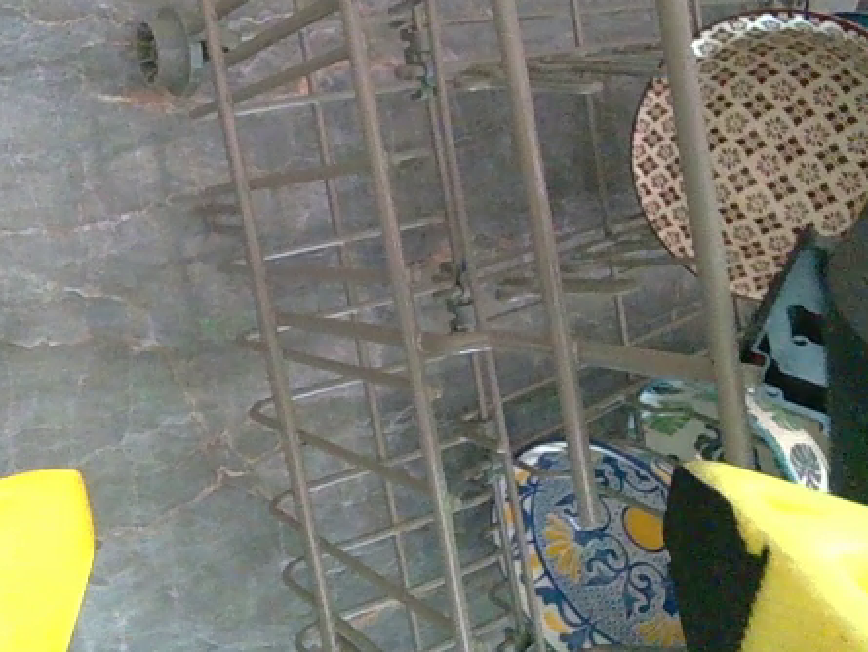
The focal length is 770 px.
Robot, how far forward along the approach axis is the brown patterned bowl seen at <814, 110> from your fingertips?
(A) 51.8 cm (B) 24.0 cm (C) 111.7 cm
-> B
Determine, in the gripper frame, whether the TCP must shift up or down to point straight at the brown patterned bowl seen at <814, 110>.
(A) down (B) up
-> A
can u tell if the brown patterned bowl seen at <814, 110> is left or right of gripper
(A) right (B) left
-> A
